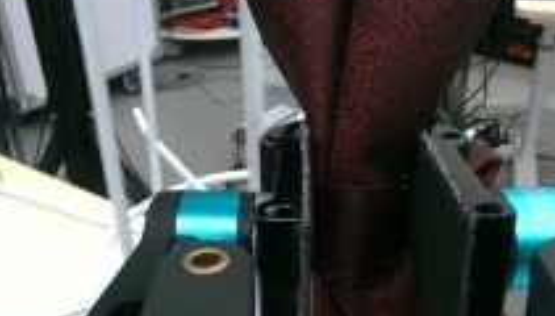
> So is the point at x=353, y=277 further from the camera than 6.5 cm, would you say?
Yep.
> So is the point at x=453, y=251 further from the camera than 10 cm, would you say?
Nope.
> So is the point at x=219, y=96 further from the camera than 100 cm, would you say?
Yep.
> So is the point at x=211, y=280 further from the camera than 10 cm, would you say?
Nope.
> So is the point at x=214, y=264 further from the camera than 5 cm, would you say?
Yep.
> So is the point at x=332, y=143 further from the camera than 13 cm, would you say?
Nope.
